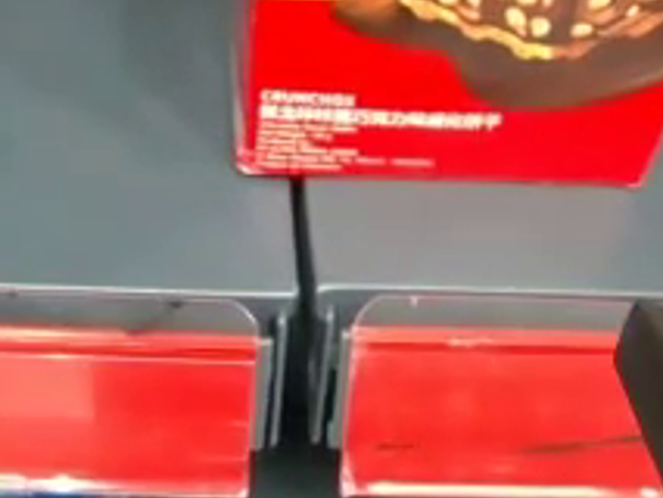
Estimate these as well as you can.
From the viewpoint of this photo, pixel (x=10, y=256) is 208 mm away.
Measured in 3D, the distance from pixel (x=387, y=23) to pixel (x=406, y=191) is 41 mm.
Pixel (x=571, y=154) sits 237 mm from the camera.
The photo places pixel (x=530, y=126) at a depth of 231 mm.
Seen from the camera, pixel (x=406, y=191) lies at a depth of 236 mm.
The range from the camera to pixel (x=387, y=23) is 211 mm.
